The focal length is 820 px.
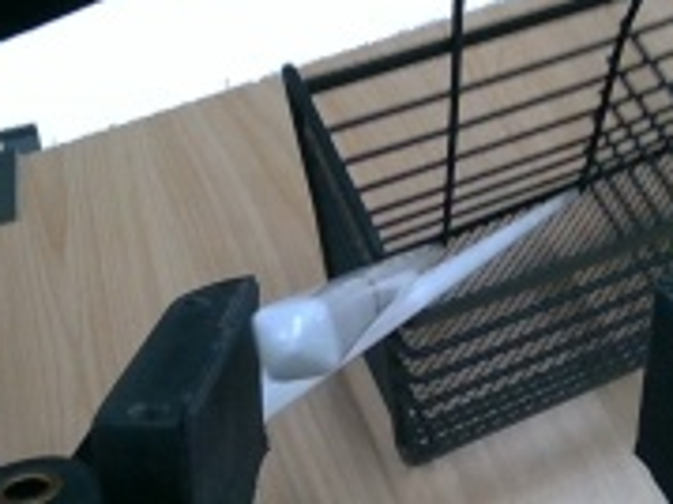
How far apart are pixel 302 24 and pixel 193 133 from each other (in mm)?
998

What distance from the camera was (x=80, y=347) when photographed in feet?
1.126

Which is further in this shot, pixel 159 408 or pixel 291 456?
pixel 291 456

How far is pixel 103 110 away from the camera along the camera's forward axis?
4.328 feet

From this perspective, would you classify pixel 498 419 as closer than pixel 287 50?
Yes

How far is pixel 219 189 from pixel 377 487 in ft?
0.523

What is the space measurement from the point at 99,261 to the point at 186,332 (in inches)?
11.59

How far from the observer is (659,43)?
1.331ft

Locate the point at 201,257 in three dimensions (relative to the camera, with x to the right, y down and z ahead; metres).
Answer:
(-0.058, 0.003, 0.362)

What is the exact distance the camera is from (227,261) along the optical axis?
35.9 centimetres

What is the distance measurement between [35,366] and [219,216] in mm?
101

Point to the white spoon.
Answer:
(340, 329)

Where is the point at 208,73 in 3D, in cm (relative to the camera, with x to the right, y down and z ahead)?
(-20.3, -28.6, 134.5)

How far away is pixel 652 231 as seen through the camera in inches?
7.48

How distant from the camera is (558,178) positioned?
35.8cm

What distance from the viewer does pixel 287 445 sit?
308mm

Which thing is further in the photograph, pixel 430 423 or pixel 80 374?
pixel 80 374

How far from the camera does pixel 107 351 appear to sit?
341 mm
